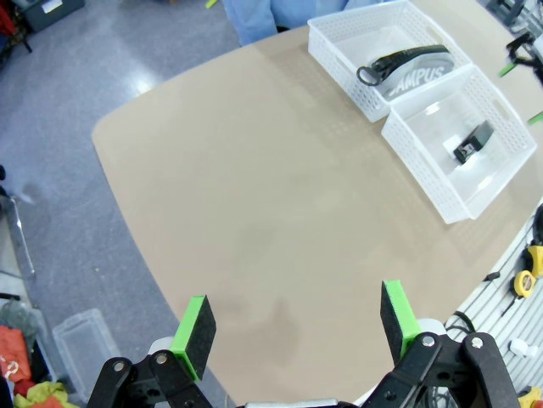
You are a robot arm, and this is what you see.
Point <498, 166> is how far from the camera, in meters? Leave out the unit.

0.506

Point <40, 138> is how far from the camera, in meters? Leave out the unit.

1.416

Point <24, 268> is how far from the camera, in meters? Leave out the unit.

1.198

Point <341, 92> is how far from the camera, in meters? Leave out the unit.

0.519

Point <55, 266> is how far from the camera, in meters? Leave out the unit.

1.223

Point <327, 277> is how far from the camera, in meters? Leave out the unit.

0.422

